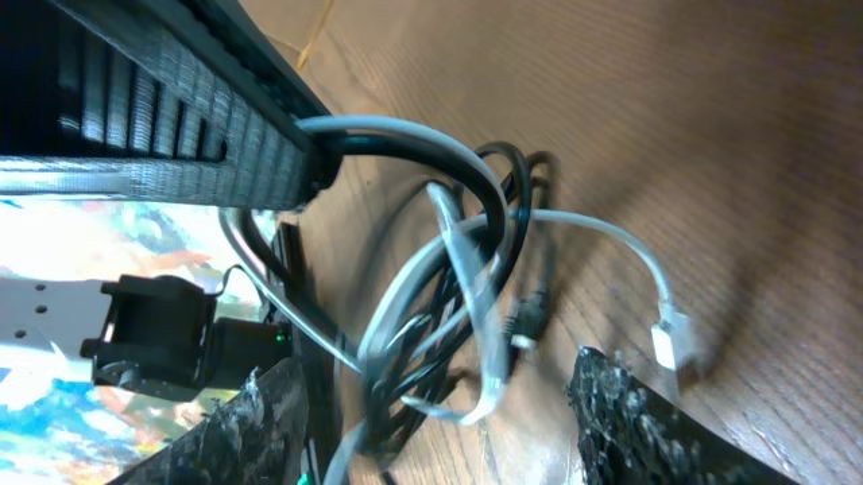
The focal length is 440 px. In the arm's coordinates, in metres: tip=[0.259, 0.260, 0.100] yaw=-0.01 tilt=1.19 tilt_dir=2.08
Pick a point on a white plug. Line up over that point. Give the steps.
White plug: at (672, 330)
Spot straight below the gripper: (669, 433)
Offset right in the image: about 0.011 m
Offset up in the image: about 0.035 m
Image right, in the arm's axes = (cos(yaw), sin(yaw)) = (cos(-0.01), sin(-0.01)) = (1.000, -0.010)
Image up, in the arm's axes = (-sin(yaw), cos(yaw)) = (0.010, 1.000)
Move = offset right * image right + offset up * image up = 0.011 * (1.000, -0.010) + 0.035 * (0.010, 1.000) = (0.011, 0.035) m
Goal = tip + move = (0.259, 0.260) + (0.011, 0.035) = (0.270, 0.295) m
Distance to move = sqrt(0.011^2 + 0.035^2) = 0.037 m
Lined up already (within 0.02 m)? 0.037 >= 0.02, so no
